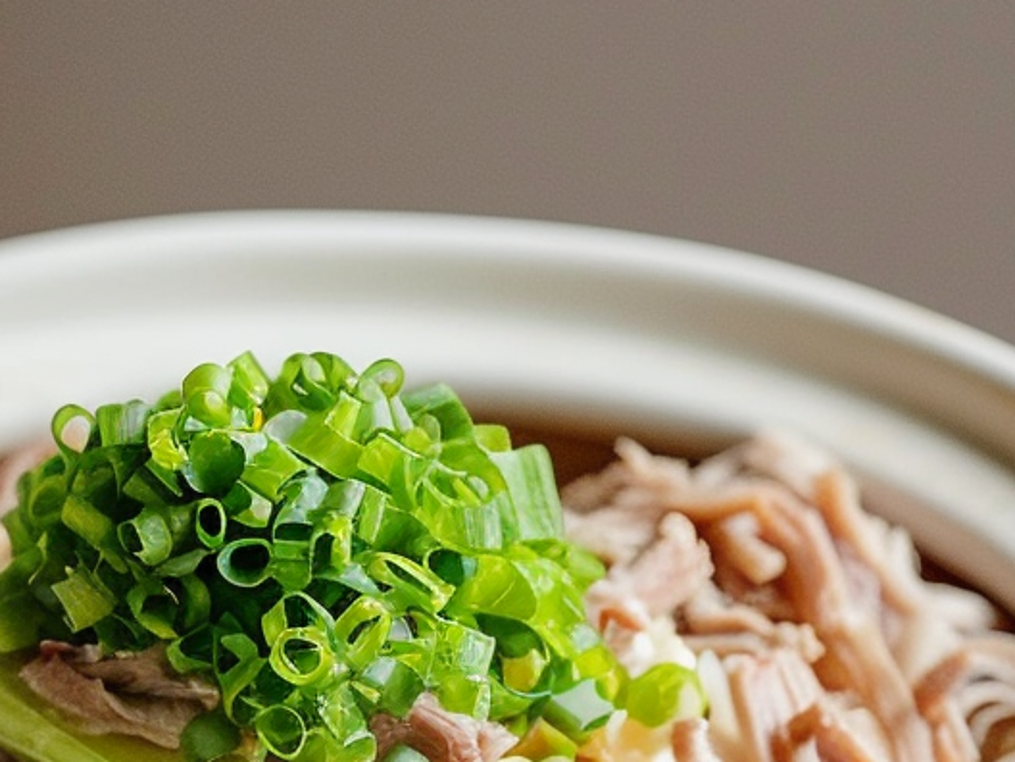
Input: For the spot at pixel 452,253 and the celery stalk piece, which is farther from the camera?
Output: The spot at pixel 452,253
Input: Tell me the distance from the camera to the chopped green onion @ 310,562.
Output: 40.5 cm
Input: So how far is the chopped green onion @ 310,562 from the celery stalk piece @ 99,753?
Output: 3.3 cm
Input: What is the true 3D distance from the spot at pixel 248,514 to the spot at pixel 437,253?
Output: 12.8 cm
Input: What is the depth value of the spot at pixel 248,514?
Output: 40.5 cm
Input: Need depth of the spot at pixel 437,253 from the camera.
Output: 52.4 cm
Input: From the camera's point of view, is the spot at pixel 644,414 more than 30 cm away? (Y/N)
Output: Y
